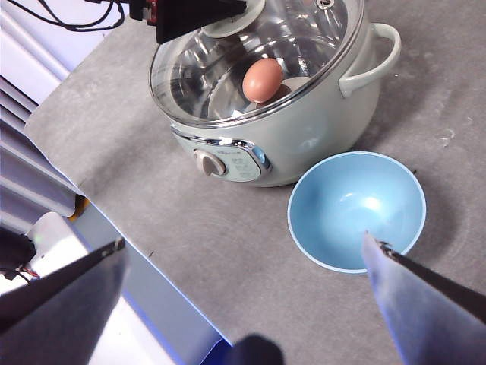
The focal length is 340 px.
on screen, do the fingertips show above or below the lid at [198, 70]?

below

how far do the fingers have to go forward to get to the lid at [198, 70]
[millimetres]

361mm

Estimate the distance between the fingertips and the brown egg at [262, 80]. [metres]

0.304m

